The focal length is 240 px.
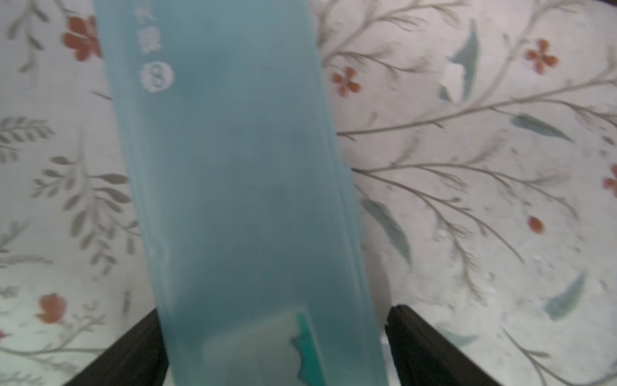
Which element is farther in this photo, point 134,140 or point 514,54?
point 514,54

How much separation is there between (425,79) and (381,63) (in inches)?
0.78

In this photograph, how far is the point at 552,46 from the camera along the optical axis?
107mm

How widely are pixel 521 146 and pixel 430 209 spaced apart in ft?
0.15

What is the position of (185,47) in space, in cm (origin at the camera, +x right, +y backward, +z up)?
(-4.8, -8.5, 5.2)

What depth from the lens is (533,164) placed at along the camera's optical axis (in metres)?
0.11

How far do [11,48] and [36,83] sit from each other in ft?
0.05

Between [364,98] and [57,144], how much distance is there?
0.413 feet

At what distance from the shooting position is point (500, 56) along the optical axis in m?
0.10

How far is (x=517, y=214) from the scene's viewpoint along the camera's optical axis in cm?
10.7

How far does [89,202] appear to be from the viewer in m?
0.09

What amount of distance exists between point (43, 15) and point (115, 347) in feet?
0.40

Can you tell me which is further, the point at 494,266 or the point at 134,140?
the point at 494,266

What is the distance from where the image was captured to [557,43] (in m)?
0.11

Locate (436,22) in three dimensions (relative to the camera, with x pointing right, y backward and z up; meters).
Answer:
(0.053, -0.101, 0.067)

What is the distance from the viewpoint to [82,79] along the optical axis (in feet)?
0.28

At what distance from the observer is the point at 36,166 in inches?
3.33

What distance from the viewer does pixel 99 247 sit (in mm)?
87

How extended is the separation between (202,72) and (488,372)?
16.2cm

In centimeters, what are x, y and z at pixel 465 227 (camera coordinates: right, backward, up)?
(6.5, -10.4, -1.3)
